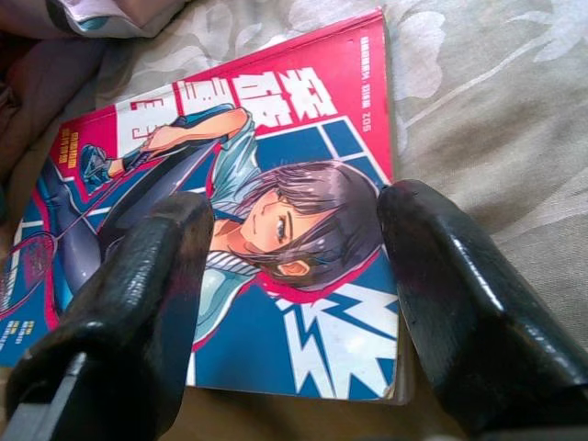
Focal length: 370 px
Q: In this picture, how far from the camera is the surface at [113, 149]?
A: 21.0 centimeters.
Q: What's the camera depth reading for the surface at [35, 337]?
A: 16.3 centimeters.
Q: Work out how far the surface at [22, 59] is from the surface at [113, 149].
A: 12.1 centimeters.
Q: Along the viewing direction, how far away is the surface at [532, 192]?
A: 10.8 centimeters.
Q: How much further from the lens than the surface at [535, 176] is the surface at [22, 59]?
A: 14.6 centimeters.
